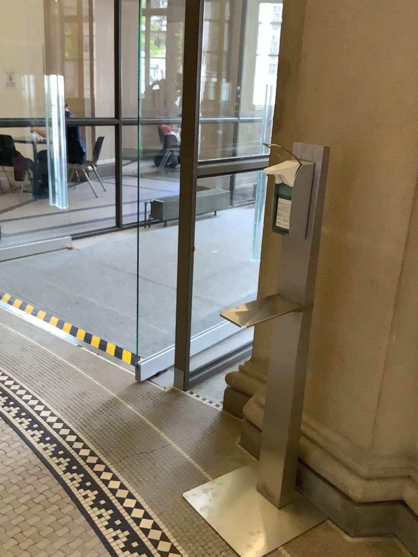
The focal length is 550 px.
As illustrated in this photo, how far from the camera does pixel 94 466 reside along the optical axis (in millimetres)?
2278

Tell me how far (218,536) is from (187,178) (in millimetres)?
1491

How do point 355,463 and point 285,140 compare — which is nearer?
point 355,463

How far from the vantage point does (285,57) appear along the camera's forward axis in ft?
7.25

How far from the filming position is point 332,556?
1.90 m

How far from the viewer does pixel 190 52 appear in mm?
2374

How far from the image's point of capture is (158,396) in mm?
2850

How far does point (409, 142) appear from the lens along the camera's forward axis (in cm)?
167

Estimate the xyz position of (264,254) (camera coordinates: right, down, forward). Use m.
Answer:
(0.21, -0.09, 2.13)

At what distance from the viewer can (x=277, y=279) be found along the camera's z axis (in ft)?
6.33

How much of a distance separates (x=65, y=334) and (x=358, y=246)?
2.15 m

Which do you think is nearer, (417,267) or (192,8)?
(417,267)

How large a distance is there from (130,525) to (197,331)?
171 centimetres

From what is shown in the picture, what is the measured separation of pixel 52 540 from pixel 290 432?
923 millimetres

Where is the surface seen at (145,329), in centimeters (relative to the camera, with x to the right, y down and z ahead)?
(-41, 33, 363)

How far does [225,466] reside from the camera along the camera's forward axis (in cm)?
232

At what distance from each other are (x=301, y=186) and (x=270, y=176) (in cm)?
11

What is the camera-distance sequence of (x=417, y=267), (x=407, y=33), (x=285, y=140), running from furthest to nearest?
(x=285, y=140)
(x=417, y=267)
(x=407, y=33)

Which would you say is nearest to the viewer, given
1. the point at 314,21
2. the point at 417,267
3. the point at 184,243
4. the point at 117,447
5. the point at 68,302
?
the point at 417,267

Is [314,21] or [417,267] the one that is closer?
[417,267]

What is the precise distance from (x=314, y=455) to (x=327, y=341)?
17.7 inches

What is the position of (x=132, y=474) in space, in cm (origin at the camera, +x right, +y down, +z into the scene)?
(-31, 80, 225)

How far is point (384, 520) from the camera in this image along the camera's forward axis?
2005 mm
